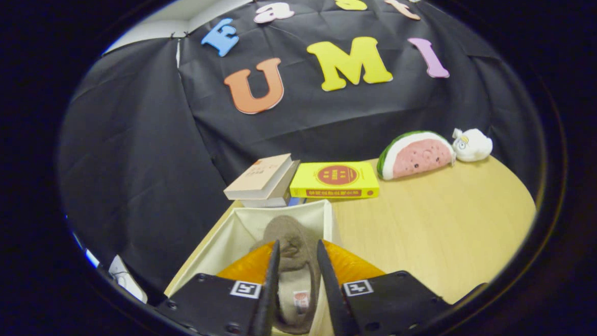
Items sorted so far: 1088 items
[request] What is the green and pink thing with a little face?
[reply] It is a soft toy shaped like a slice of watermelon.
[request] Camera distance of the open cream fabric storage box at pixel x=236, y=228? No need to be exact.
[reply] roughly 31 cm
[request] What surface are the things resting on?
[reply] A light wooden table
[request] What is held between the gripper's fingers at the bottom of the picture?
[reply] It is a brown fuzzy slipper or shoe.
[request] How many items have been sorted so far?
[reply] So far, 1088 items have been sorted.
